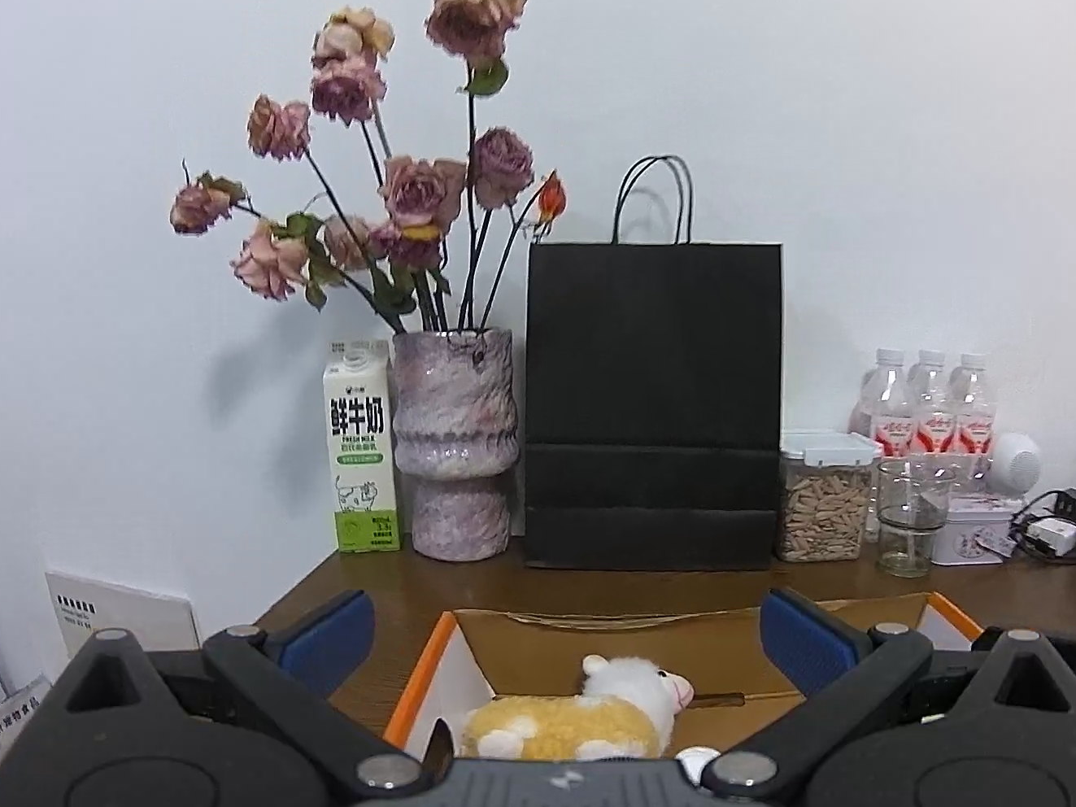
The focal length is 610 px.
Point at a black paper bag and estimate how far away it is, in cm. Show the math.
Pixel: (652, 386)
Endpoints: (526, 361), (780, 365)
Span in pixels = sqrt((780 - 526)**2 + (365 - 361)**2) = 254 px
Physical span ~ 24.9 cm
Distance = focal length * physical span / span in pixels = 610 * 24.9 / 254 = 59.8 cm
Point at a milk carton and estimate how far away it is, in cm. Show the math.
Pixel: (359, 364)
Endpoints: (353, 342), (366, 550)
Span in pixels = sqrt((366 - 353)**2 + (550 - 342)**2) = 208 px
Physical span ~ 23.4 cm
Distance = focal length * physical span / span in pixels = 610 * 23.4 / 208 = 68.6 cm
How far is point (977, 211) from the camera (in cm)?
61.0
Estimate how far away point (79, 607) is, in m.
0.85
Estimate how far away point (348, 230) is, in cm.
55.5
